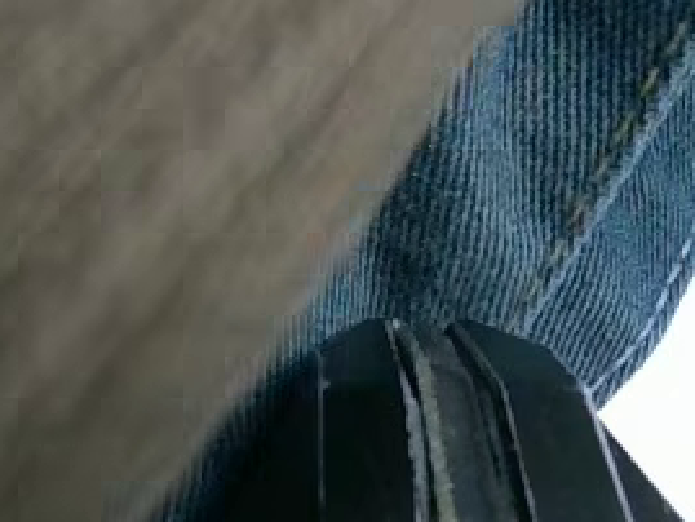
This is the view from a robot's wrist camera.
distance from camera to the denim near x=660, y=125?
4.4 inches
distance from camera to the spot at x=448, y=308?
3.8 inches
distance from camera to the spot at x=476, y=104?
3.9 inches
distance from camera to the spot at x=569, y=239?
4.1 inches
